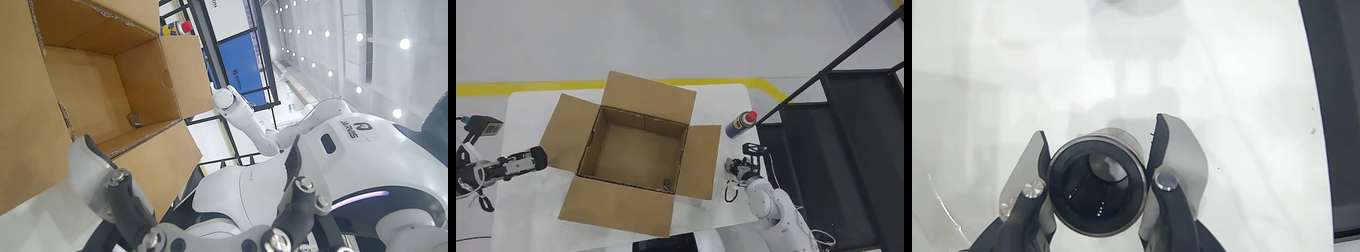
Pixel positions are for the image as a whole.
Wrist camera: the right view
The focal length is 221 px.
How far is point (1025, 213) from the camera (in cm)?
7.9
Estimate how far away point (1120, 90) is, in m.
0.17
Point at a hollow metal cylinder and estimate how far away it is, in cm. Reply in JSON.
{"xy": [1095, 221], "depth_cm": 10.5}
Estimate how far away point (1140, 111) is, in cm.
16.7
